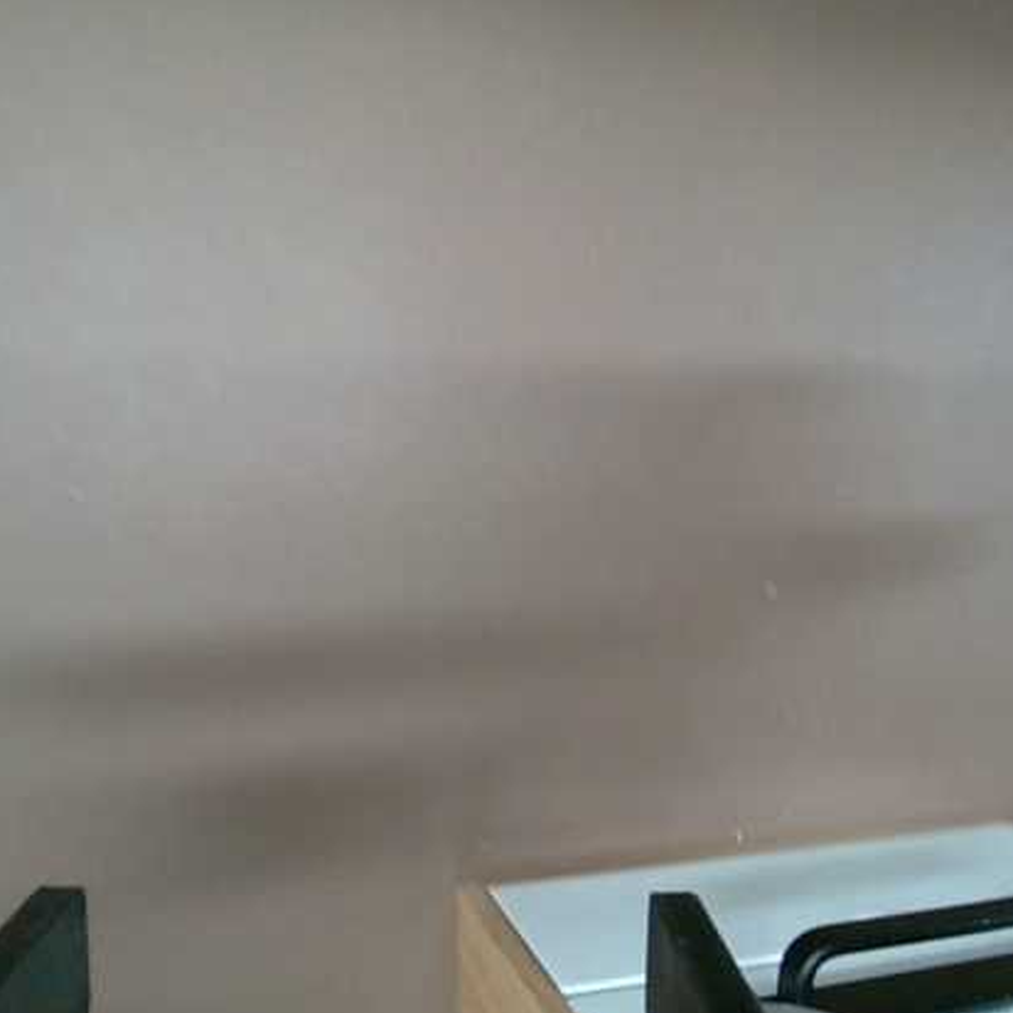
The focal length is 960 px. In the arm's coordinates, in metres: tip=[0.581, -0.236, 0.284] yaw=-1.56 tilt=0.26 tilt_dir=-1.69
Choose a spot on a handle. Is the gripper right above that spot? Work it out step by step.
Handle: at (819, 945)
Where the gripper would land: (250, 615)
Error right in the picture ≈ 0.208 m
Error up in the picture ≈ -0.122 m
Picture right, in the arm's axes = (cos(yaw), sin(yaw)) = (cos(-1.56), sin(-1.56)) = (0.011, -1.000)
Picture up, in the arm's axes = (-sin(yaw), cos(yaw)) = (1.000, 0.011)
Move = error right × picture right + error up × picture up = 0.208 × (0.011, -1.000) + (-0.122) × (1.000, 0.011) = (-0.120, -0.209) m
New position = tip + move = (0.581, -0.236) + (-0.120, -0.209) = (0.461, -0.445) m
Distance to move = √((-0.120)² + (-0.209)²) = 0.241 m
Lined up (within 0.02 m)? 0.241 ≥ 0.02, so no
